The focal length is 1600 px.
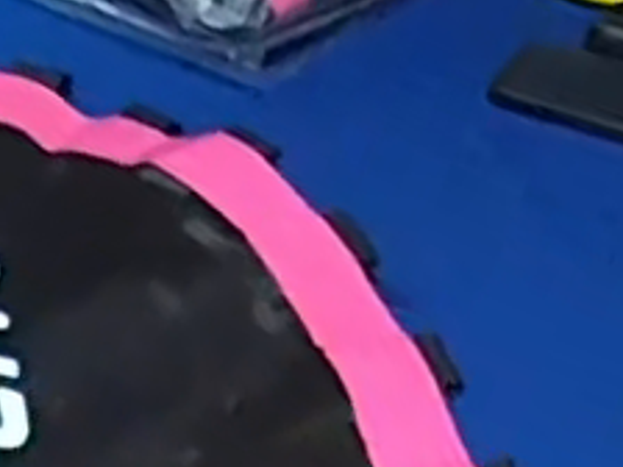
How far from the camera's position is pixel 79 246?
2.365ft

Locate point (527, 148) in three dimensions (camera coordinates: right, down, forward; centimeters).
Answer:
(12.1, -4.8, 90.7)

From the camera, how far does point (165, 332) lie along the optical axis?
26.65 inches

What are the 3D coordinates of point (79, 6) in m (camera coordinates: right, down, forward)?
(-0.140, -0.137, 0.955)

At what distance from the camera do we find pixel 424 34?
0.978 meters

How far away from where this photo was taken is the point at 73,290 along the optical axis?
691 millimetres

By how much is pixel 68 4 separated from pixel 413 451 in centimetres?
43.9

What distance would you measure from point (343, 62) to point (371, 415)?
0.327m

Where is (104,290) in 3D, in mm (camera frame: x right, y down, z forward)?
(-90, 25, 690)

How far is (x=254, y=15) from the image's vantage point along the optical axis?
0.882m

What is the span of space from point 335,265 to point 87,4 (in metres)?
0.310

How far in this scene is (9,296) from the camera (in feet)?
2.277

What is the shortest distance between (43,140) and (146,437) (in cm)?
24.1

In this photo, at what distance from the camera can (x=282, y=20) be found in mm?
888

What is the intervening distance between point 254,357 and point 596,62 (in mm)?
372

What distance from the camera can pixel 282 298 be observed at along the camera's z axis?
0.707m

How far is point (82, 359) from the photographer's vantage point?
2.144 ft

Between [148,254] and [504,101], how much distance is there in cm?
28.5
